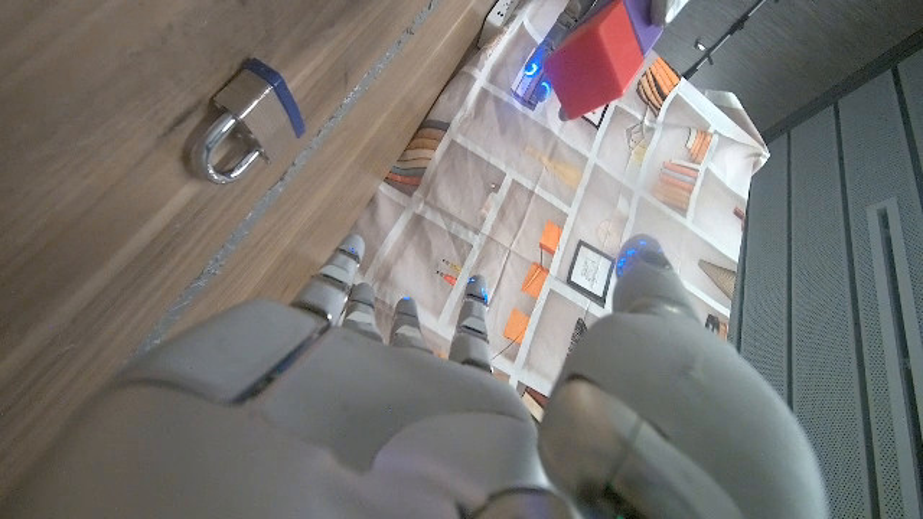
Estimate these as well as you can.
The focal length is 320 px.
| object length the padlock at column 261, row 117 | 0.074 meters |
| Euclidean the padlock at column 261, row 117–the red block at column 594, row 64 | 0.210 meters |
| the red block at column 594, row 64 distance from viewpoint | 0.189 meters |
